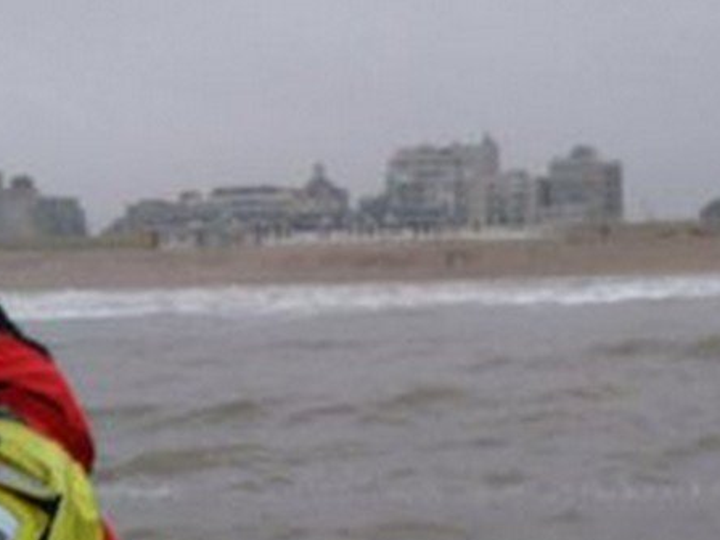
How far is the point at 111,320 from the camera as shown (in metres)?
43.8

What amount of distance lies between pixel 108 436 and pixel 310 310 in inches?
1016

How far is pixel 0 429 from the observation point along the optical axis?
56.5 inches

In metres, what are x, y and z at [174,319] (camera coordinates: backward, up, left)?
(-43.32, -1.35, 4.95)

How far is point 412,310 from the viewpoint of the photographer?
42503 mm

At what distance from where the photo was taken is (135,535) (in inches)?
475

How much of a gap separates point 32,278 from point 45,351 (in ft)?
224

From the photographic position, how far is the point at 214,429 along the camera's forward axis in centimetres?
1868

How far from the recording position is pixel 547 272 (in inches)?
2365

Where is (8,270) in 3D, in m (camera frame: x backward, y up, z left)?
(-73.44, -0.13, 15.64)

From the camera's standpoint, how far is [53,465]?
144cm

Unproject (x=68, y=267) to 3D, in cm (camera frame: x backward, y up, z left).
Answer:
(-7407, 3, 1316)

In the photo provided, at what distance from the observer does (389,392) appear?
2186 cm

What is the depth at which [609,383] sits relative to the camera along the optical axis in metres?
22.0
